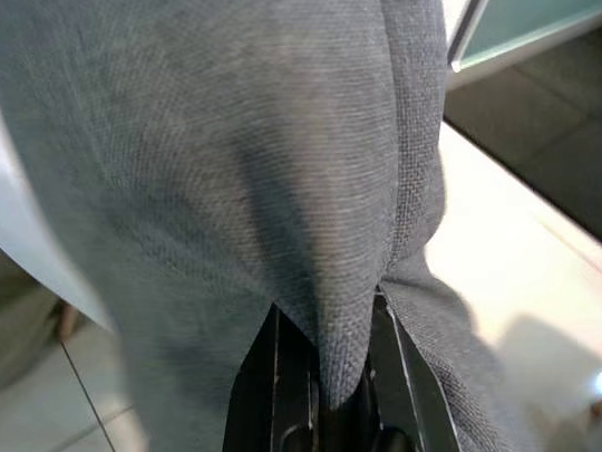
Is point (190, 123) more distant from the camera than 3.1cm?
Yes.
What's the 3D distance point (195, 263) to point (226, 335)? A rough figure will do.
About 2cm.
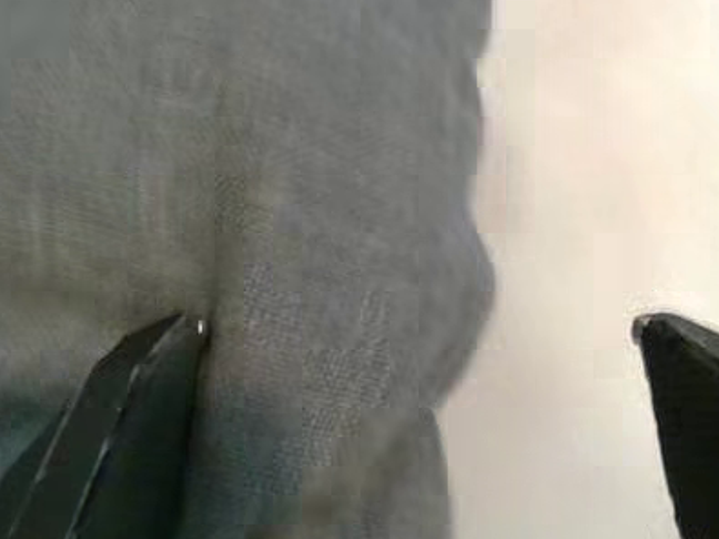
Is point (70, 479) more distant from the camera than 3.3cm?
Yes.
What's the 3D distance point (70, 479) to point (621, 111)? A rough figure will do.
About 26cm.
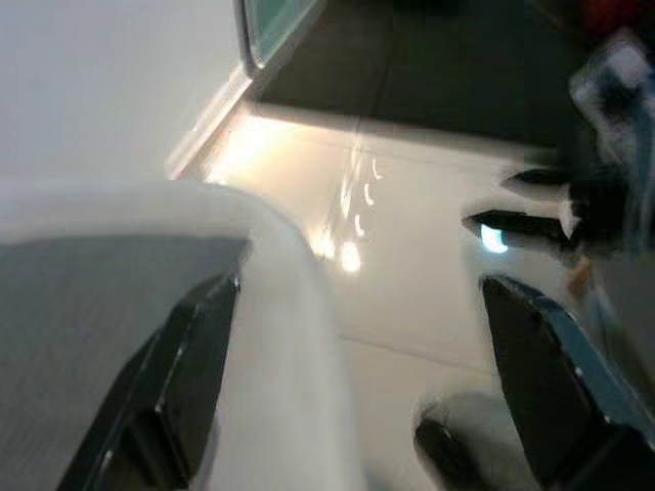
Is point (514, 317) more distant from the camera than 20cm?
No.
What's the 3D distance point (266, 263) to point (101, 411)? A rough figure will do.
About 36cm.
